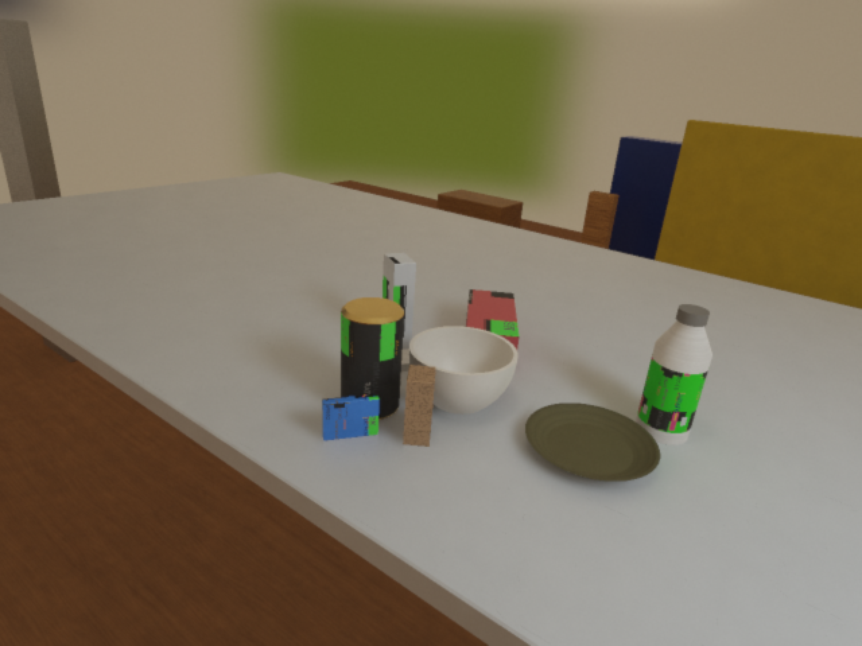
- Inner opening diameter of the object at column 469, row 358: 114 mm
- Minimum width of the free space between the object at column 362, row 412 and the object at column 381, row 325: 13 mm
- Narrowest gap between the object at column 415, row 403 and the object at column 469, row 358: 11 mm
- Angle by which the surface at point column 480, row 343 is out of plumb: 8 degrees
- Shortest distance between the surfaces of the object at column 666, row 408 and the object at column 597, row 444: 7 mm
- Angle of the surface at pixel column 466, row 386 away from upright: 8 degrees
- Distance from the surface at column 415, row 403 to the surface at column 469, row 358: 161 mm
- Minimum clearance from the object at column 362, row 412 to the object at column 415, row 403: 28 mm
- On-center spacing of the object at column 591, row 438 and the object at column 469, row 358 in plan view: 159 mm
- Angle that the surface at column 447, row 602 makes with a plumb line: 0 degrees
